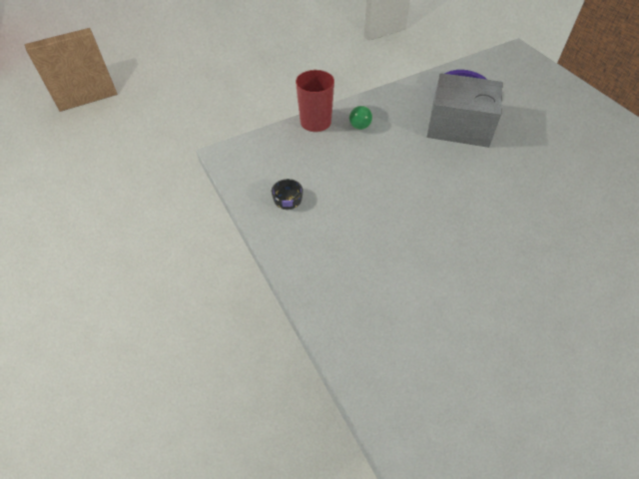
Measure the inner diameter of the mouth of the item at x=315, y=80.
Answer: 64 millimeters
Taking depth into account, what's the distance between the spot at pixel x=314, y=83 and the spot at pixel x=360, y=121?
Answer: 112 millimeters
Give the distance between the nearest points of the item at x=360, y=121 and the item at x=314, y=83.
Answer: 32 millimeters
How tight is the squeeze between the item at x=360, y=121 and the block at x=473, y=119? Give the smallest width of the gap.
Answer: 102 millimeters
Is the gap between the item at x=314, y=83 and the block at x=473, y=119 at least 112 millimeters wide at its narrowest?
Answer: yep
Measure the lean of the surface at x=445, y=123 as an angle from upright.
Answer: 0°
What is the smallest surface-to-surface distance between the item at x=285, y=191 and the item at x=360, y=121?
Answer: 174 millimeters
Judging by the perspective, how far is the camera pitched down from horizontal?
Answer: 53°
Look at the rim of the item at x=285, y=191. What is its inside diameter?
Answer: 46 millimeters
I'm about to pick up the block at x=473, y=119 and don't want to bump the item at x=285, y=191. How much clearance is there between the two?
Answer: 263 millimeters
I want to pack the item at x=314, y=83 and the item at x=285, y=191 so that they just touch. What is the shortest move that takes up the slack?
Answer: 145 millimeters
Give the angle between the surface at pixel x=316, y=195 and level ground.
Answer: 0°
